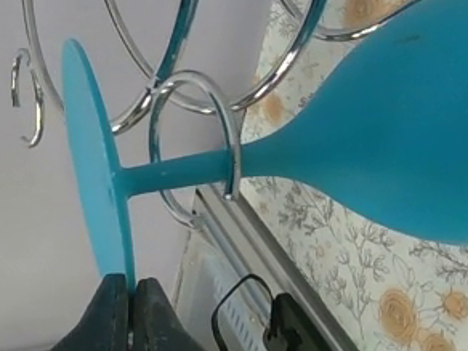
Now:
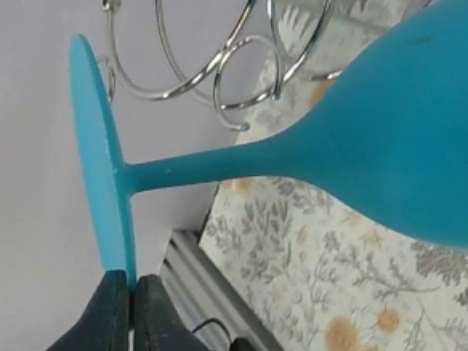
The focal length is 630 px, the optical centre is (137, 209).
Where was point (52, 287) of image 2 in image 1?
[75, 239]
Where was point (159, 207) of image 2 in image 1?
[182, 136]
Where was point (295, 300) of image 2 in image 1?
[342, 260]
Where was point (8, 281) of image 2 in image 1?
[26, 240]
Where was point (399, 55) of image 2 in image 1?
moved
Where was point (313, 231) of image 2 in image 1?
hidden
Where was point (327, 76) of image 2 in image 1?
out of view
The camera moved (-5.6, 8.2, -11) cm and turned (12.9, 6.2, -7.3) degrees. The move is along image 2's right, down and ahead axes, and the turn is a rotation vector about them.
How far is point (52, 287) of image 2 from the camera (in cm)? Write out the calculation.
Same point in image 1: (75, 239)
Lens distortion: small
With the camera's turn undone = (75, 239) rotated by (-12.9, -6.2, 7.3) degrees = (-11, 374)
Disparity in y = 374 - 287 = 87 px
Pixels from centre = 374 - 209 = 165 px
Depth = (focal length × move down - pixels from centre × move ahead) / disparity = (630 × 8.2 - 165 × (-11)) / 87 = (5166 - (-1815)) / 87 = 6981 / 87 = 80.2 cm
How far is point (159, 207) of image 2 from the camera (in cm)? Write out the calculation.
Same point in image 1: (182, 136)
Lens distortion: small
With the camera's turn undone = (182, 136) rotated by (-12.9, -6.2, 7.3) degrees = (113, 280)
Disparity in y = 280 - 207 = 73 px
Pixels from centre = 280 - 209 = 71 px
Depth = (focal length × move down - pixels from centre × move ahead) / disparity = (630 × 8.2 - 71 × (-11)) / 73 = (5166 - (-781)) / 73 = 5947 / 73 = 81.5 cm
